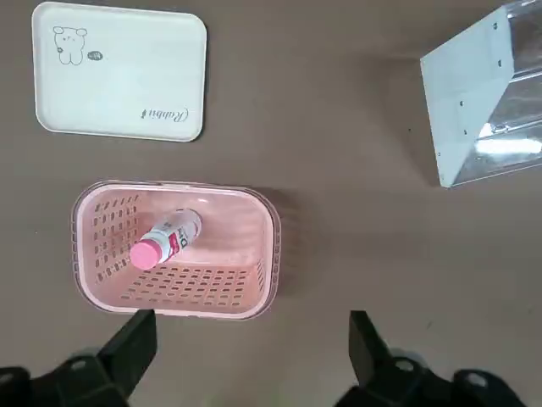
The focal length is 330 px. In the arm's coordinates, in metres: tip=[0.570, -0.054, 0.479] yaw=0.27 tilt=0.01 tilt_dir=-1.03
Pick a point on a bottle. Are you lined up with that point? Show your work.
Bottle: pixel (179, 229)
Where the gripper would land: (269, 213)
Error right in the image ≈ -0.144 m
Error up in the image ≈ -0.033 m
Image right, in the arm's axes = (cos(yaw), sin(yaw)) = (cos(0.27), sin(0.27)) = (0.964, 0.267)
Image up, in the arm's axes = (-sin(yaw), cos(yaw)) = (-0.267, 0.964)
Move = error right × image right + error up × image up = -0.144 × (0.964, 0.267) + (-0.033) × (-0.267, 0.964) = (-0.130, -0.070) m
Goal = tip + move = (0.570, -0.054) + (-0.130, -0.070) = (0.440, -0.124) m
Length of the move = √((-0.130)² + (-0.070)²) = 0.148 m
Lined up (within 0.02 m)? 0.148 ≥ 0.02, so no
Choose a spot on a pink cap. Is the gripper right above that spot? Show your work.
Pink cap: pixel (146, 253)
Where the gripper would land: (269, 213)
Error right in the image ≈ -0.165 m
Error up in the image ≈ -0.048 m
Image right, in the arm's axes = (cos(yaw), sin(yaw)) = (cos(0.27), sin(0.27)) = (0.964, 0.267)
Image up, in the arm's axes = (-sin(yaw), cos(yaw)) = (-0.267, 0.964)
Move = error right × image right + error up × image up = -0.165 × (0.964, 0.267) + (-0.048) × (-0.267, 0.964) = (-0.146, -0.090) m
Goal = tip + move = (0.570, -0.054) + (-0.146, -0.090) = (0.424, -0.144) m
Length of the move = √((-0.146)² + (-0.090)²) = 0.172 m
Lined up (within 0.02 m)? 0.172 ≥ 0.02, so no
